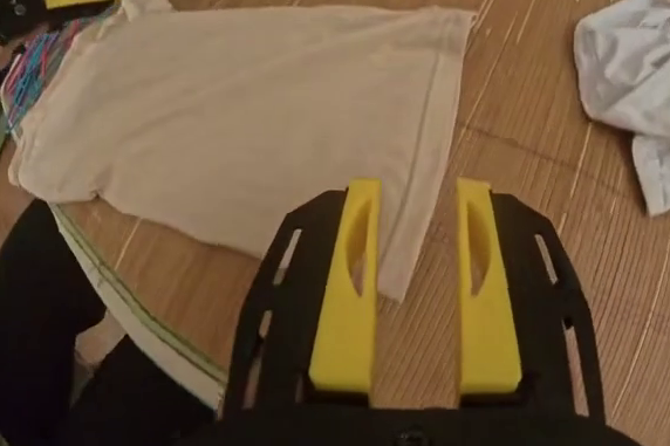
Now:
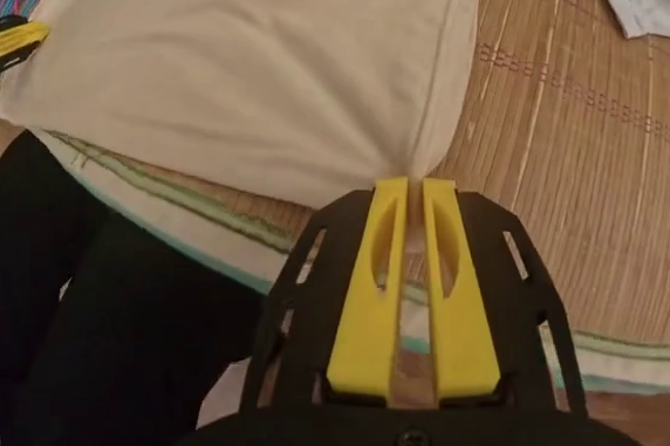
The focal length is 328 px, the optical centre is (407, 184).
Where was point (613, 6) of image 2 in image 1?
[640, 178]
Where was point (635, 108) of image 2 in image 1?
[638, 303]
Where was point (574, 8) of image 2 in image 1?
[595, 183]
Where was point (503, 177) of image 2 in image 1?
hidden
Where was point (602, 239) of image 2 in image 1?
hidden
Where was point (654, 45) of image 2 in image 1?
out of view
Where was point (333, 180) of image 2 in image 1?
hidden
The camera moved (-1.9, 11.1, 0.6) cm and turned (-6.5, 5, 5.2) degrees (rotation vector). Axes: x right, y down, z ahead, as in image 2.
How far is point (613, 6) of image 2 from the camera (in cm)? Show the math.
Match in image 1: (640, 178)
Lens distortion: too large to triangulate
Depth ≈ 23.5 cm
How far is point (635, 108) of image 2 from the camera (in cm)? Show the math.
Match in image 1: (638, 303)
Lens distortion: too large to triangulate
Depth ≈ 22.3 cm
